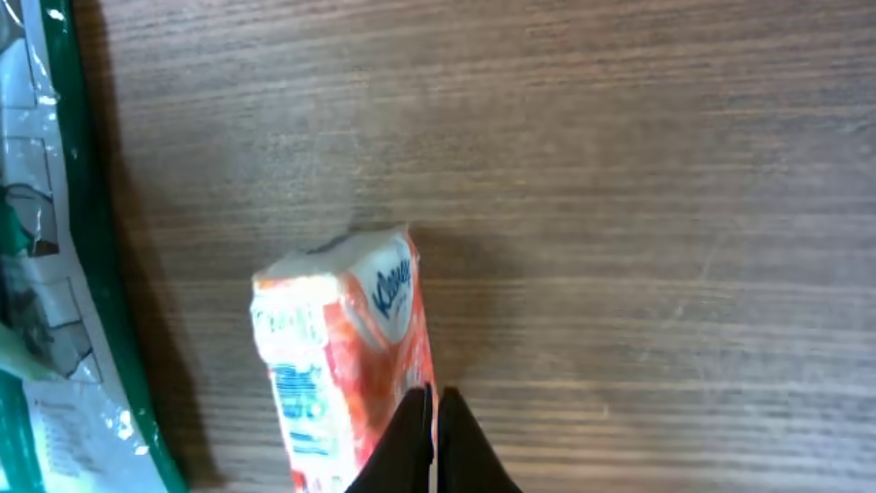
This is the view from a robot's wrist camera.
forward distance from the fingertips along the gripper's axis to the green package: 0.051 meters.
the green package left-right offset relative to the gripper: Left: 0.137 meters.
required vertical fingertip shift to the green package, wrist frame: Down: 0.067 meters.
